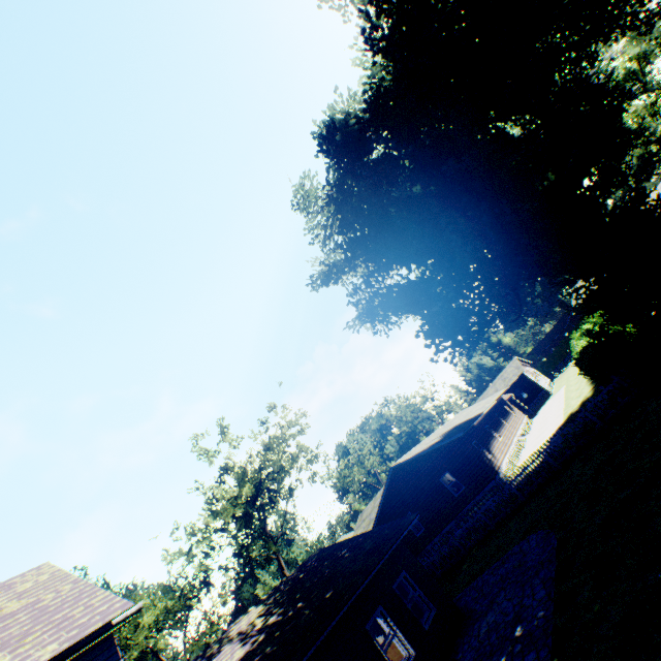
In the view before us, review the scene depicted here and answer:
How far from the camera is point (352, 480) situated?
76.4 metres

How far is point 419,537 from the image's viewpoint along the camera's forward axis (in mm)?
25969

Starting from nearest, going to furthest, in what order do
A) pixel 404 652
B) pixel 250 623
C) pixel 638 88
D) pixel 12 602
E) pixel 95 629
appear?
pixel 95 629
pixel 12 602
pixel 404 652
pixel 250 623
pixel 638 88

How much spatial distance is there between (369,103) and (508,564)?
22.9 metres

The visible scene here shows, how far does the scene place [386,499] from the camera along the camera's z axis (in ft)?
90.6

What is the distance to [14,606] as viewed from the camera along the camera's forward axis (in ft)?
30.3

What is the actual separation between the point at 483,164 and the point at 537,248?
6.73 meters

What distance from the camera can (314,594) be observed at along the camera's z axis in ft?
37.9

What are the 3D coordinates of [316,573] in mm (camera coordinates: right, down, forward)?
(-576, 10050, 13656)

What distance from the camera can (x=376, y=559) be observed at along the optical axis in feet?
38.0

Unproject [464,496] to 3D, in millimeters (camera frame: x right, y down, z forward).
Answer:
(9712, 12038, 24000)

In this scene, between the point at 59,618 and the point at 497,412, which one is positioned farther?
the point at 497,412

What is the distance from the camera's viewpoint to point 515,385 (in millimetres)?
47250

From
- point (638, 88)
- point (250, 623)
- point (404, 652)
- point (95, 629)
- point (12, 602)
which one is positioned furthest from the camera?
point (638, 88)

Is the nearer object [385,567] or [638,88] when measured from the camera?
[385,567]

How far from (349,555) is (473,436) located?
17178 millimetres

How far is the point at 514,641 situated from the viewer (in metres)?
8.69

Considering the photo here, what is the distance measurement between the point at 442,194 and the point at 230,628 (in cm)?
2505

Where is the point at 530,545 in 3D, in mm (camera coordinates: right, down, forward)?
(7592, 8180, 12555)

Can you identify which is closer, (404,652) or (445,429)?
(404,652)

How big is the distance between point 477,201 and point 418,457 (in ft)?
64.7

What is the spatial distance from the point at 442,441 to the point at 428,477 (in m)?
3.53

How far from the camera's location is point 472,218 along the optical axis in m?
21.6
